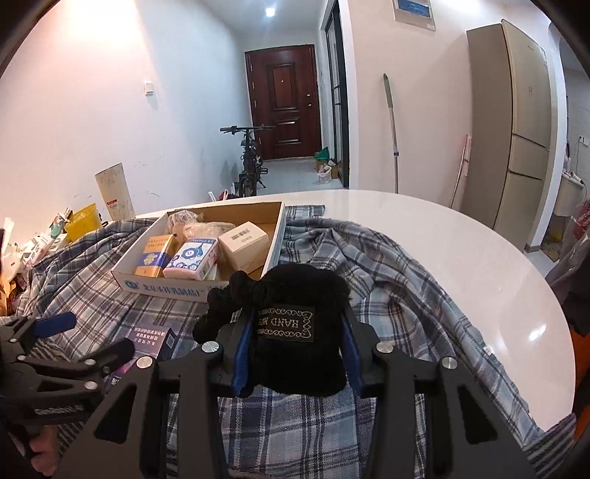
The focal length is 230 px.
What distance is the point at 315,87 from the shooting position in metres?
3.250

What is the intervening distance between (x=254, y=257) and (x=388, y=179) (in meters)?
1.443

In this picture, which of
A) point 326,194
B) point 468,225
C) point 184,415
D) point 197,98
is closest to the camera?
point 184,415

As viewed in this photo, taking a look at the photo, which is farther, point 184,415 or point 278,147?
point 278,147

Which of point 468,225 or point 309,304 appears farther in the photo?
point 468,225

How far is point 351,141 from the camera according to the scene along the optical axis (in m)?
1.529

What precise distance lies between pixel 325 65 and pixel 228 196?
2458 mm

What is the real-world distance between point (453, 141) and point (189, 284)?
183.2 cm

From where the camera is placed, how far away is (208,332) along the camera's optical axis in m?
0.111

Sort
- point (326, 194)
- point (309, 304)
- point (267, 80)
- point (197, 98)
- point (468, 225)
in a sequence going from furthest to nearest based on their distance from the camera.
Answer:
1. point (267, 80)
2. point (197, 98)
3. point (326, 194)
4. point (468, 225)
5. point (309, 304)

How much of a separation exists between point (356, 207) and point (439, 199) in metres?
1.488

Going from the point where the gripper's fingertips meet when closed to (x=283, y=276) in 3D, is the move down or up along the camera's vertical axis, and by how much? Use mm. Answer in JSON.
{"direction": "up", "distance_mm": 22}

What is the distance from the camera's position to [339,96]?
207.1 cm

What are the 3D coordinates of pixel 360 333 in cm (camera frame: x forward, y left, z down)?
(8.3, -2.6, 3.5)

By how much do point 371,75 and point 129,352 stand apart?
1616mm

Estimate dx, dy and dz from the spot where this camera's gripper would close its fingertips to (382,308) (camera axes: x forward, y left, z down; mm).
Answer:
(93, -93, 30)

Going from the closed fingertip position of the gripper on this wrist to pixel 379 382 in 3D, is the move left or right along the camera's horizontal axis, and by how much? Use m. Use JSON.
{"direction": "right", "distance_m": 0.027}

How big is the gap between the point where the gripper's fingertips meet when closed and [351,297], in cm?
11.4

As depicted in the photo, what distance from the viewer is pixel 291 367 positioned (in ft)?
0.287

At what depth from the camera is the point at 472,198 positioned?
4.352 feet

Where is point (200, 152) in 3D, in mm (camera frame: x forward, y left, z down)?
(1766, 830, -831)

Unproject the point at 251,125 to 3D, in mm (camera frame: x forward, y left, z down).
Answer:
(3575, 761, -2136)

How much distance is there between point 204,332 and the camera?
0.112 meters

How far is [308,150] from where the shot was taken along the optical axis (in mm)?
3921

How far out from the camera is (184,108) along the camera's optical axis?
1.399 meters

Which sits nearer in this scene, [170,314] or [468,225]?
[170,314]

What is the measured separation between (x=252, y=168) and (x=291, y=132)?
1846 millimetres
